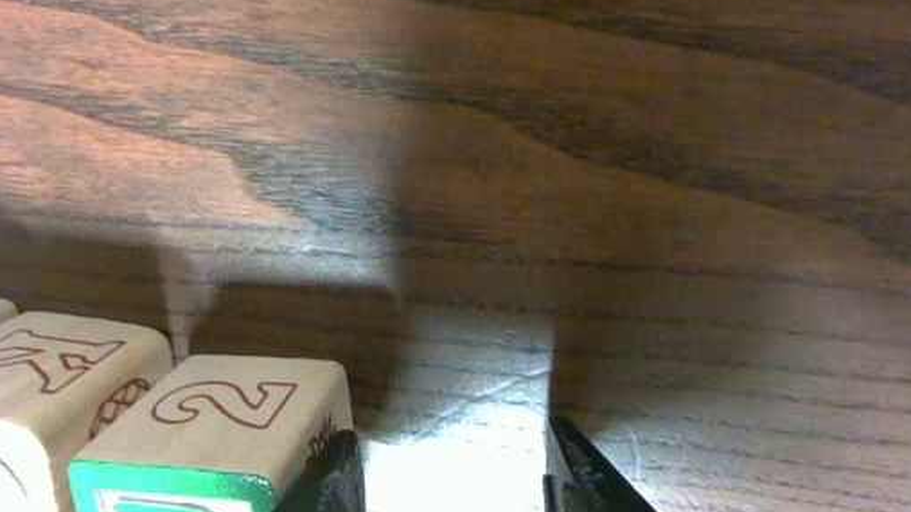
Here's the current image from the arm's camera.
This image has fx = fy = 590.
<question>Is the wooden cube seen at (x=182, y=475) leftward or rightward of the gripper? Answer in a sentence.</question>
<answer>To bring the tool in line with the wooden cube seen at (x=182, y=475), nudge it left.</answer>
